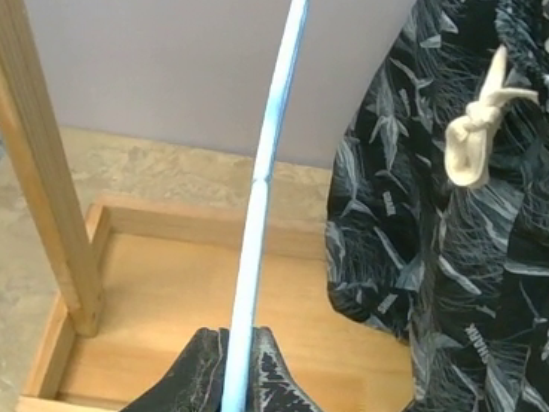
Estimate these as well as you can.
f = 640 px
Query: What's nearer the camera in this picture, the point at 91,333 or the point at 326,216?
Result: Closer: the point at 91,333
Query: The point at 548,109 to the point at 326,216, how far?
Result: The distance is about 17.5 inches.
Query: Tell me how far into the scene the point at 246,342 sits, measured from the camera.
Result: Somewhere near 5.0 inches.
